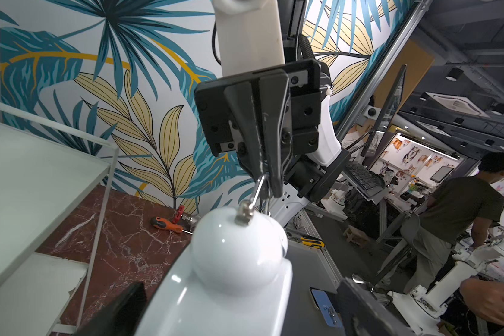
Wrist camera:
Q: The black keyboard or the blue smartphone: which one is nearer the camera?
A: the blue smartphone
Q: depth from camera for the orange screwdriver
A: 62.7 cm
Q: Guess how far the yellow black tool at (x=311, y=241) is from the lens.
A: 97.4 cm
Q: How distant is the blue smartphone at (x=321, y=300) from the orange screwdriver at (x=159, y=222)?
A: 58.1 cm
